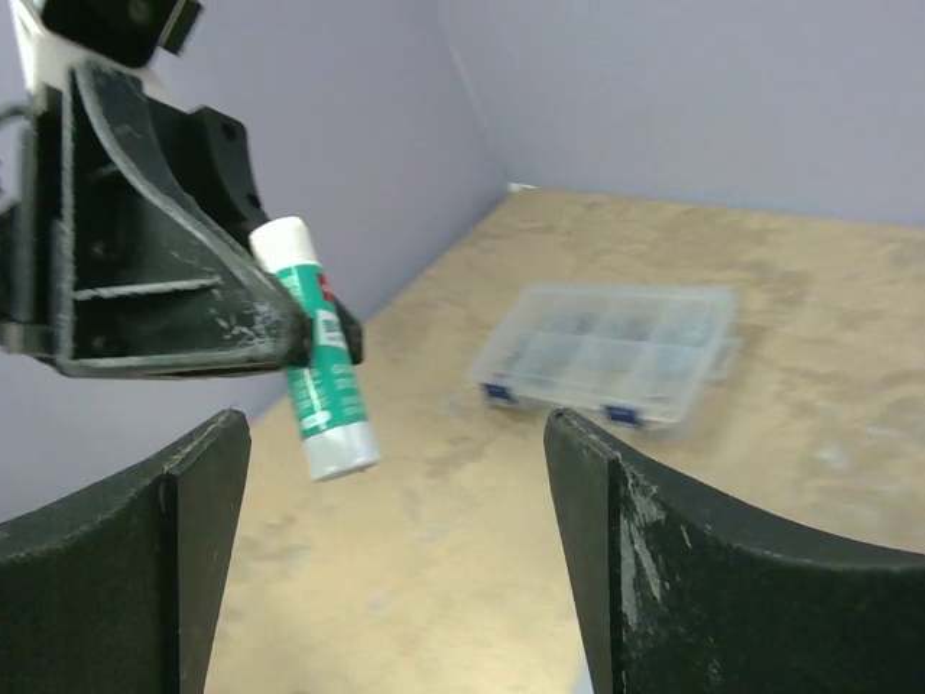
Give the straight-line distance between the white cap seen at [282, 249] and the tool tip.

The gap is 2.8 in.

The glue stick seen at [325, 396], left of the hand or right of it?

That's left.

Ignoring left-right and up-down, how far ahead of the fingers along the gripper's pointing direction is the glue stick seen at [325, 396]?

1.0 in in the pointing direction.

